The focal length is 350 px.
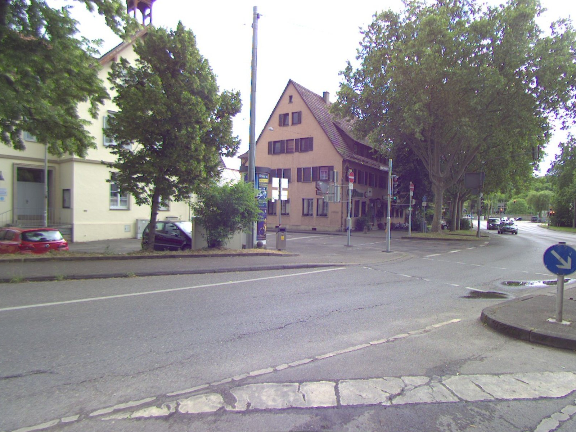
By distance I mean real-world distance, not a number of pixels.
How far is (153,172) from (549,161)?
91.1m

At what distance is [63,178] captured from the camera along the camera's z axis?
855 inches

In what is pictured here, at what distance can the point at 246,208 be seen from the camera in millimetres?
12685

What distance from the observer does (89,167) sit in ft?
70.5

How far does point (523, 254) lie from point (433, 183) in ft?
46.4

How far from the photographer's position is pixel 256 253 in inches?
461

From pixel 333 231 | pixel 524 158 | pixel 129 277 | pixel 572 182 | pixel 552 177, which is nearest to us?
pixel 129 277

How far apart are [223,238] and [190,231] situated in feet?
4.16

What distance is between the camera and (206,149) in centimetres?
1094

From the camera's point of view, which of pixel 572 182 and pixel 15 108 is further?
pixel 572 182

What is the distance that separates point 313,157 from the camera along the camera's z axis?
33.8 metres

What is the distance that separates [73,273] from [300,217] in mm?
27533

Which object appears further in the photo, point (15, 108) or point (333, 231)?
point (333, 231)

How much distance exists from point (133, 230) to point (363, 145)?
979 inches

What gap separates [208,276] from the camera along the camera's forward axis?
8.33 m

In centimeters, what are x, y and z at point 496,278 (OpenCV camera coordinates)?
(543, 156, 897)

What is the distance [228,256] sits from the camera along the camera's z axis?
10840mm

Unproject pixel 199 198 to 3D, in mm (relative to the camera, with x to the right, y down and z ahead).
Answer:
(-3052, -592, 12503)

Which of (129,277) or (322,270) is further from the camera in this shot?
(322,270)

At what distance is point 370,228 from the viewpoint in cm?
3330

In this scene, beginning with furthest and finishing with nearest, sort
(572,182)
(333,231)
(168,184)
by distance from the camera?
(572,182)
(333,231)
(168,184)

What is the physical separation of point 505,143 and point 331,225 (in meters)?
15.4

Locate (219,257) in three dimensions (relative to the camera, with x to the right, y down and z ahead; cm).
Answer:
(-197, 116, 1031)
